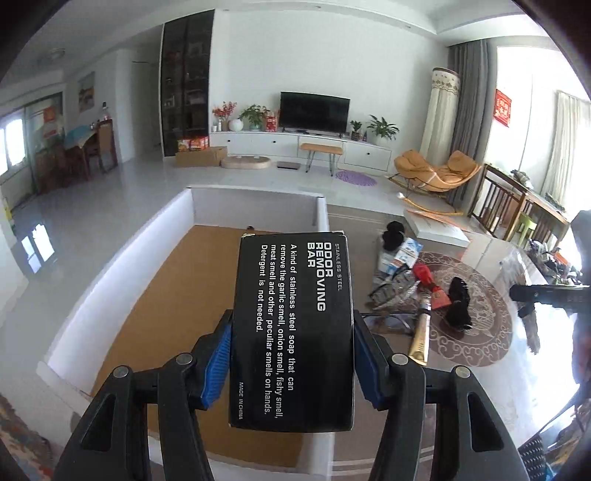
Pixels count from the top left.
> nearer the camera? the spot at 329,106 or the spot at 151,337
the spot at 151,337
> At what distance from the camera does the spot at 253,246 appear? Round it.
approximately 0.14 m
> From where this photo was taken, how far away is the spot at 391,282? Round it.
approximately 0.41 m
> closer one? the spot at 429,357 / the spot at 191,104
the spot at 429,357
> Would you say the spot at 198,388 sits under 0.05 m away from the camera?
no
